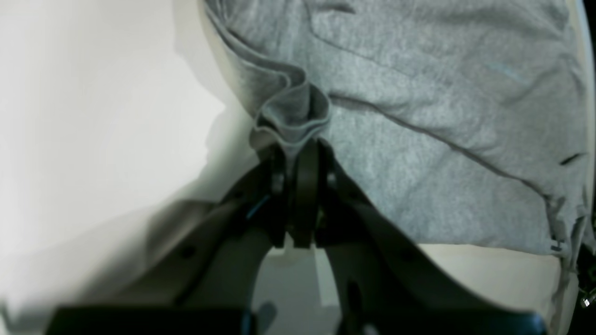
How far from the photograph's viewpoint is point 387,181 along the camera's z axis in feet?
0.52

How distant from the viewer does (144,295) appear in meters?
0.05

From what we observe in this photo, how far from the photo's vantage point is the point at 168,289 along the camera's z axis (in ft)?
0.17

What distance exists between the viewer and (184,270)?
0.188 ft

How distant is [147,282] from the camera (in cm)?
5.4
